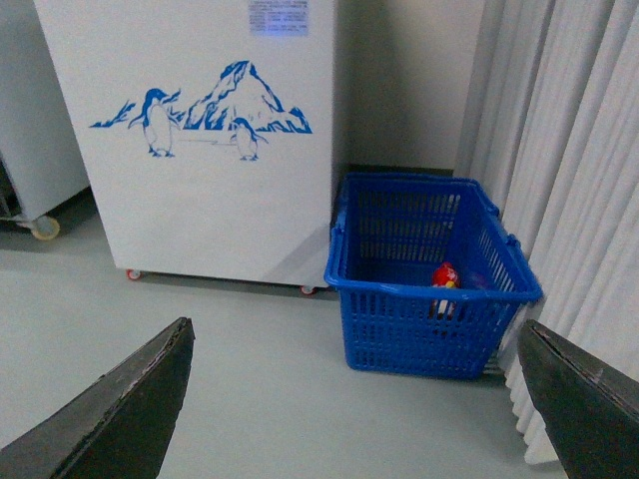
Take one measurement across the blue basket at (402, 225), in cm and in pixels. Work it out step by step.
Actual span: about 32.7 cm
Edge pixels: (326, 267), (538, 284)
Span in pixels = sqrt((538 - 326)^2 + (284 - 267)^2) = 213 px
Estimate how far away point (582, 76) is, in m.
0.505
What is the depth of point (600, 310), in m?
0.459
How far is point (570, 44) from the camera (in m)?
0.525
